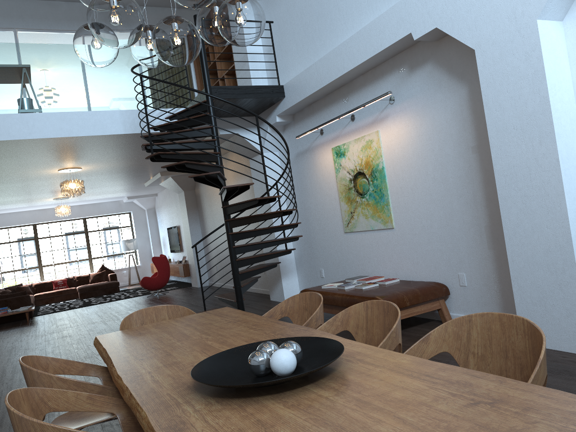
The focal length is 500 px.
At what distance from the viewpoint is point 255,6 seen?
236cm

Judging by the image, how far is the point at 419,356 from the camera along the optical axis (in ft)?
6.99

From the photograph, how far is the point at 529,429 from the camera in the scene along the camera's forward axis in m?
1.18

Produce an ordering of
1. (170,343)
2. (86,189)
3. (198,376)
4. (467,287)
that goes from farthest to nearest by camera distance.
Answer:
1. (86,189)
2. (467,287)
3. (170,343)
4. (198,376)

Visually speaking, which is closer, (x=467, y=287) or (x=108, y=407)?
(x=108, y=407)

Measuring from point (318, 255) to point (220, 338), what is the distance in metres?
5.11

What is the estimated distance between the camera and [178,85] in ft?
19.5

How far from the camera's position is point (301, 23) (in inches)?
288

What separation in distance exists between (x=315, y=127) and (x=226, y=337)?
14.9 feet

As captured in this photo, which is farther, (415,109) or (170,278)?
(170,278)

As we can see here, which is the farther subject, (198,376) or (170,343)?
(170,343)

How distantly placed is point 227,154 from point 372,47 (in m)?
5.70

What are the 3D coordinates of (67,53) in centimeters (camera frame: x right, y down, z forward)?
(-318, -235, 719)

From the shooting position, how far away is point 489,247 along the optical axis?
4783mm

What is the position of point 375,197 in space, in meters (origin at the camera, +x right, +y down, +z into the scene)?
(1.10, -0.24, 6.26)

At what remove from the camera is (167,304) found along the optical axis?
10583mm

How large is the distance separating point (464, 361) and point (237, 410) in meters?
1.05

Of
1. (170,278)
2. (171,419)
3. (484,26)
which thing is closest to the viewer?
(171,419)

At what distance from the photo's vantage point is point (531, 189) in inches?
156

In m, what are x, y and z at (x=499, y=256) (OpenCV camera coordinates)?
(1.99, 0.38, 4.69)

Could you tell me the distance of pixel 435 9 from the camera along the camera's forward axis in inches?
181

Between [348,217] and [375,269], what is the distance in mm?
830

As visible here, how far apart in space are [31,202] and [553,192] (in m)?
13.9
